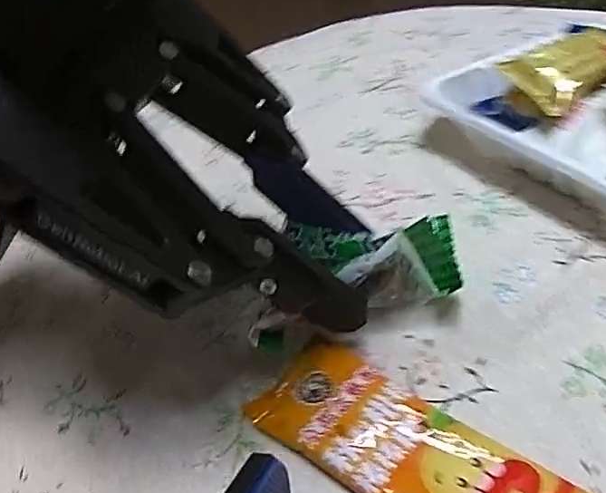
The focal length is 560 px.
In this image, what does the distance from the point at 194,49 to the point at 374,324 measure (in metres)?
0.120

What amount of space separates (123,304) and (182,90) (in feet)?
0.373

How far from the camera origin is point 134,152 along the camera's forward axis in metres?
0.126

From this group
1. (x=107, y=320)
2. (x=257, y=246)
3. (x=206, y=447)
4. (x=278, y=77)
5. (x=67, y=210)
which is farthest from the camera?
(x=278, y=77)

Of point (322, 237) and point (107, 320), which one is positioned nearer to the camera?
point (322, 237)

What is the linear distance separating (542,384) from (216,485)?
11.8 cm

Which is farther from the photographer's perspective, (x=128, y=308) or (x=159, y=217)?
(x=128, y=308)

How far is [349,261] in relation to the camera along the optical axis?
0.186 meters

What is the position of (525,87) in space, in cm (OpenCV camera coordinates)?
(11.6, -8.9, 27.6)

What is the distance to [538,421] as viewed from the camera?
16.5cm

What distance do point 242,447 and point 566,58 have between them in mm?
259

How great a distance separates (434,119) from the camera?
0.318 metres

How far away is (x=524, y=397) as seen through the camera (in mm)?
172

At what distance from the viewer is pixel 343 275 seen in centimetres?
18.5

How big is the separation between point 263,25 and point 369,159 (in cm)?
192.9

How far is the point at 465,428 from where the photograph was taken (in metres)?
0.166

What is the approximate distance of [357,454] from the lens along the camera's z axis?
0.167m

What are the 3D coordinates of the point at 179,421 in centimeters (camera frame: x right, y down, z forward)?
(-4.8, 6.3, 19.7)

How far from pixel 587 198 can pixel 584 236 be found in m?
0.023

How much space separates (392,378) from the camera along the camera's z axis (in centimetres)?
18.9

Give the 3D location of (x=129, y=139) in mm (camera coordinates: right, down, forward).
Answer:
(-42, -25, 125)

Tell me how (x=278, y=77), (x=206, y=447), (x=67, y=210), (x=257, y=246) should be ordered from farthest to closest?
(x=278, y=77) > (x=206, y=447) > (x=257, y=246) > (x=67, y=210)

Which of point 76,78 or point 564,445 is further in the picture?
point 564,445
